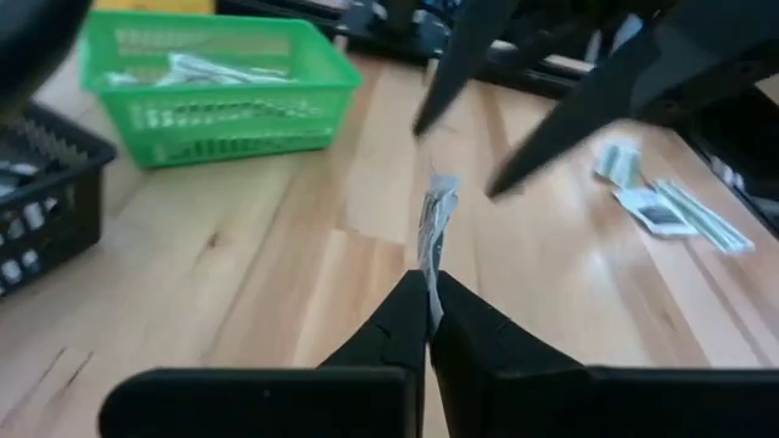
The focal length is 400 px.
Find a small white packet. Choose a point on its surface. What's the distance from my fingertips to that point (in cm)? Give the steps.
Where the fingertips would meet: at (428, 291), depth ≈ 11.0 cm
Small white packet: at (642, 201), depth ≈ 33.4 cm
Forward = object depth − fingertip depth = 33.4 − 11.0 = 22.4 cm
Right of the fingertips ≈ 20.3 cm
Down from the fingertips ≈ -3.7 cm
Straight-line distance = √(forward² + right² + down²) = √(22.4² + 20.3² + (-3.7)²) = 30.5 cm
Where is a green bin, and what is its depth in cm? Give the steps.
Location: (188, 123)
Edge pixels: (84, 88), (356, 88)
Size in the image = 356 − 84 = 272 px
Actual size ≈ 14.7 cm
Distance = focal length × actual size ÷ size in the image = 400 × 14.7 ÷ 272 = 21.6 cm
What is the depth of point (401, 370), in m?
0.036
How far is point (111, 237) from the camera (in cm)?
19.8
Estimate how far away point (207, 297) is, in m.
0.185
